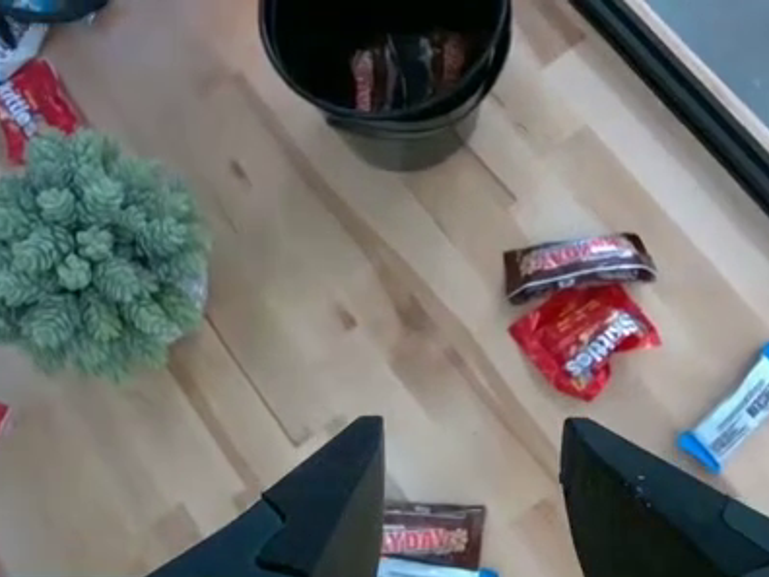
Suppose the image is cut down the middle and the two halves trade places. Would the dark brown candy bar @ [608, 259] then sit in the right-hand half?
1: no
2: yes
1: no
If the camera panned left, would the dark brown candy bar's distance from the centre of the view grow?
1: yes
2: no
1: yes
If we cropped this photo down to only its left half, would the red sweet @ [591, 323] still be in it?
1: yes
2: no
2: no
